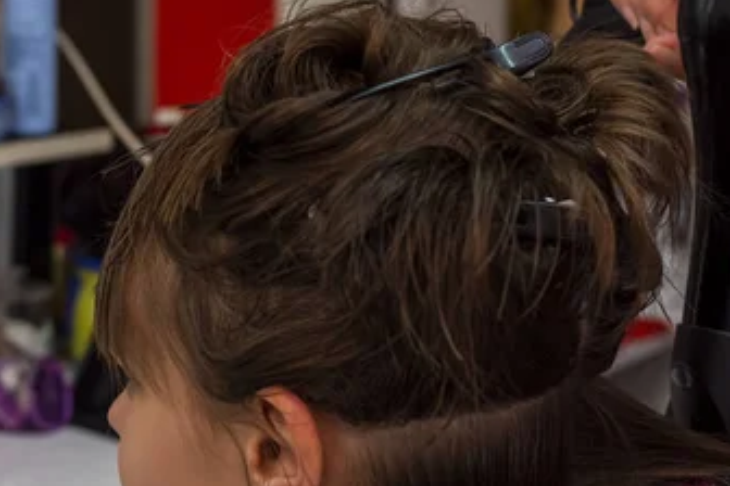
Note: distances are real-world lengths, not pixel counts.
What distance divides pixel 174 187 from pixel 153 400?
15 centimetres

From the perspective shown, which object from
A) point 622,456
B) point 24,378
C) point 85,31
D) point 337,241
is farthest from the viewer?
point 85,31

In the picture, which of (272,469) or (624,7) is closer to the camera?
(272,469)

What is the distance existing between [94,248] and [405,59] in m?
1.24

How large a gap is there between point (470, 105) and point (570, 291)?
0.11 m

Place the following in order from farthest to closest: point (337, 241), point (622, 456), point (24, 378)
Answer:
point (24, 378)
point (622, 456)
point (337, 241)

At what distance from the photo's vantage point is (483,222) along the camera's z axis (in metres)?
0.85

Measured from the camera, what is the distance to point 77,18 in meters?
2.31

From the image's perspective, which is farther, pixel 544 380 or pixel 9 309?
pixel 9 309

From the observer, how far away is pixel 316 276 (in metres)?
0.88

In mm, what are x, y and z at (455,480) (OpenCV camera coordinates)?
(51, 134, 946)

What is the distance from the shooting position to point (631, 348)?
2.56m

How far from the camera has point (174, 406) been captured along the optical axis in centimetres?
100

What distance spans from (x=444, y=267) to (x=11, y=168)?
150 centimetres

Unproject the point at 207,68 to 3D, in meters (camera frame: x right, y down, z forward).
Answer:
(-0.23, -0.26, 2.48)

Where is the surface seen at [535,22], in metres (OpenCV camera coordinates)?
(0.30, -0.38, 2.97)

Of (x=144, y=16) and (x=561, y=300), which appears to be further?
(x=144, y=16)

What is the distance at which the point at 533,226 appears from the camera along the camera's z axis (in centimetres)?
86

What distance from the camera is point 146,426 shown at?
1.01 m

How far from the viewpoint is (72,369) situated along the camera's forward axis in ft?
6.95

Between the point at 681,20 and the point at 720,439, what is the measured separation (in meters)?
0.24

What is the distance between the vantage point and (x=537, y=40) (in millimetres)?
916

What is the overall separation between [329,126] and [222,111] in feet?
0.28
